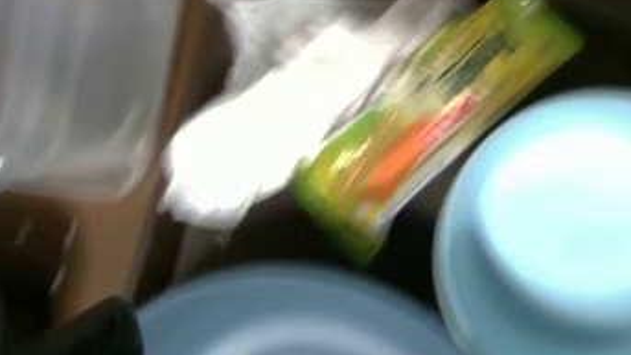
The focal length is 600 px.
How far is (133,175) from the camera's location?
0.981ft

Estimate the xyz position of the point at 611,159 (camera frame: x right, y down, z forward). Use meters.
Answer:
(0.122, -0.007, 0.232)

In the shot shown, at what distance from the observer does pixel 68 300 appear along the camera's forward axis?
30.7 cm

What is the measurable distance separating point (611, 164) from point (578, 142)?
2.1 centimetres

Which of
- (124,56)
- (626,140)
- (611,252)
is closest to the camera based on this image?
(626,140)

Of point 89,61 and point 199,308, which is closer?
point 199,308

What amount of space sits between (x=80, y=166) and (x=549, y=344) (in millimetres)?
231

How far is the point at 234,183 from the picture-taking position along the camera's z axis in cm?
26.2

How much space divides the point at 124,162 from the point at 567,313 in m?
0.21

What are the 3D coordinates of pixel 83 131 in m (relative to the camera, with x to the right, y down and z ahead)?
(-0.109, -0.023, 0.298)

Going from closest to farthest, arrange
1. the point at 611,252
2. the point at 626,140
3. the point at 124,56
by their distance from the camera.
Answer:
1. the point at 626,140
2. the point at 611,252
3. the point at 124,56

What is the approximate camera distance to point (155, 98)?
0.975ft

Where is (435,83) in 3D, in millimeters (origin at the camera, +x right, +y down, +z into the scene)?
(51, -40, 250)

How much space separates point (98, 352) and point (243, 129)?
6.36 inches

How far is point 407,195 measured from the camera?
25.8cm

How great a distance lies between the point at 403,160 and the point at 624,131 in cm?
9.1

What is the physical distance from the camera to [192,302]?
0.824 ft

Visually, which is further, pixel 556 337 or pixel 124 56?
pixel 124 56

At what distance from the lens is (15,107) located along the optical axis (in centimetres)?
30.6

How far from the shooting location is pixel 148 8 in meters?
0.30

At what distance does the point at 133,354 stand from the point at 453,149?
179 mm

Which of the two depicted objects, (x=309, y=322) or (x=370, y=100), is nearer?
(x=370, y=100)

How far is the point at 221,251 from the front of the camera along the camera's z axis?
29.4 centimetres
